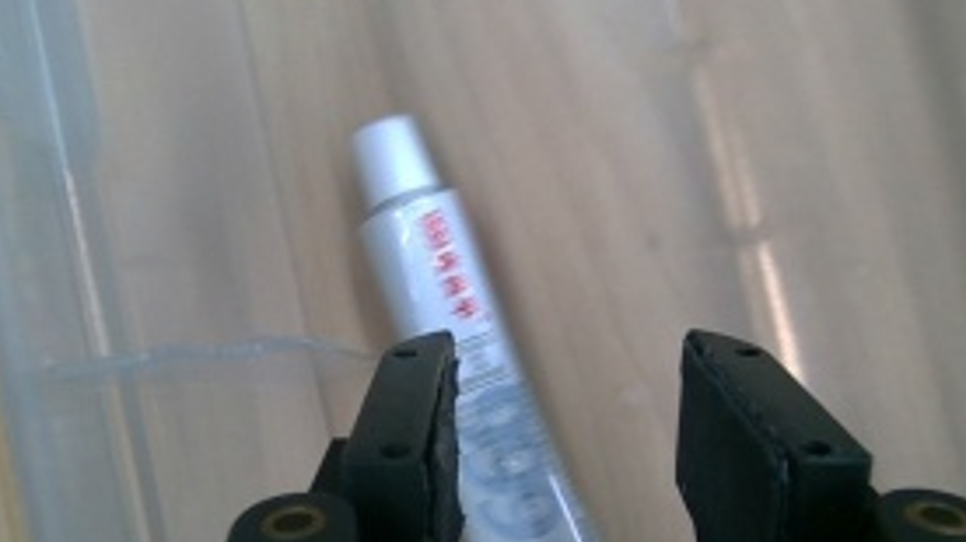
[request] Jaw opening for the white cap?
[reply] 1.3cm
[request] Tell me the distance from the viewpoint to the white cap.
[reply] 15.1cm
